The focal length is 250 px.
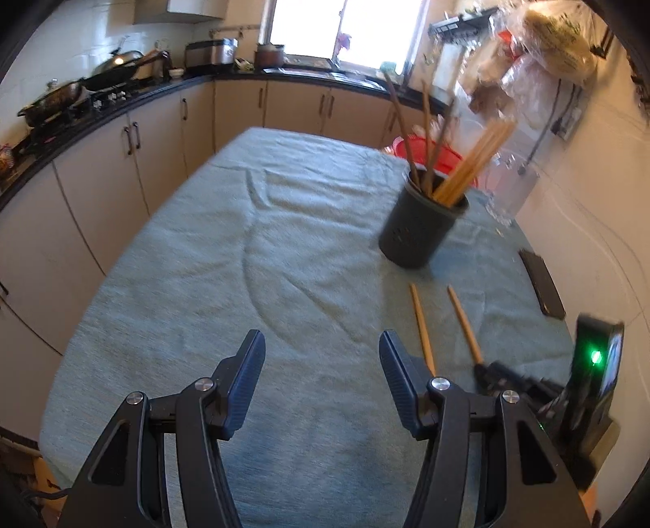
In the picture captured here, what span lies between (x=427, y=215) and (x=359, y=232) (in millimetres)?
105

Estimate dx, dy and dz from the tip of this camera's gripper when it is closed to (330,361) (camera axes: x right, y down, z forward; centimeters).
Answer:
(0.7, 4.3, 7.2)

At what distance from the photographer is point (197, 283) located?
0.225 m

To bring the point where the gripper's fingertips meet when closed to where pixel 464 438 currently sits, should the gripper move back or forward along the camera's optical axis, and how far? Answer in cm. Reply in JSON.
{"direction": "back", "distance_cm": 7.9}

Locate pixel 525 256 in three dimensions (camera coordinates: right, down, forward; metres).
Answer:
(0.403, -0.028, 0.376)

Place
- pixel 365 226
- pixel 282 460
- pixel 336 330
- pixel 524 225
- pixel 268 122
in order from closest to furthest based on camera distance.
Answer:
pixel 282 460 < pixel 336 330 < pixel 365 226 < pixel 524 225 < pixel 268 122

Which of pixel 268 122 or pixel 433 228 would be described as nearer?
pixel 433 228

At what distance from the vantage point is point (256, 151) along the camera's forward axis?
432 millimetres

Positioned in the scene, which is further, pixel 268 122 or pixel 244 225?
pixel 268 122

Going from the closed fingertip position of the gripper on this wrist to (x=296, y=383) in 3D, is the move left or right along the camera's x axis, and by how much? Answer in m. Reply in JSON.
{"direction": "left", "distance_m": 0.021}

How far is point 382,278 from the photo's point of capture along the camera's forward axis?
0.907 feet

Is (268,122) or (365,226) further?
(268,122)

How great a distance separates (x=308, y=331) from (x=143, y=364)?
0.152 meters

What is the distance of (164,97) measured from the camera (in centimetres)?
75.9

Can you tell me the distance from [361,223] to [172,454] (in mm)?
337

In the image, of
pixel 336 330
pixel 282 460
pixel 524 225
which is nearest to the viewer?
pixel 282 460

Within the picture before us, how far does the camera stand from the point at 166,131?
0.887m

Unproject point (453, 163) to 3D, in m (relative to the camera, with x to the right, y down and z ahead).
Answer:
(0.528, -0.433, 0.840)

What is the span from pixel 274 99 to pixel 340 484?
62.97 inches

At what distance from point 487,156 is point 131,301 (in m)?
0.413

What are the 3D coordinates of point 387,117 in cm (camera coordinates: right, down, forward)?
(37.3, -87.7, 121.0)

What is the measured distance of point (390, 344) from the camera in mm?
107

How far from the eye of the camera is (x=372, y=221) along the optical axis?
344mm

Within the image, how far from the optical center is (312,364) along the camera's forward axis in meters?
0.197

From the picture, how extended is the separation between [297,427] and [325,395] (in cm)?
3.5

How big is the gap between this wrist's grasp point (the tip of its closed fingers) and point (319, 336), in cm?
8.9

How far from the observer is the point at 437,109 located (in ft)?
3.669
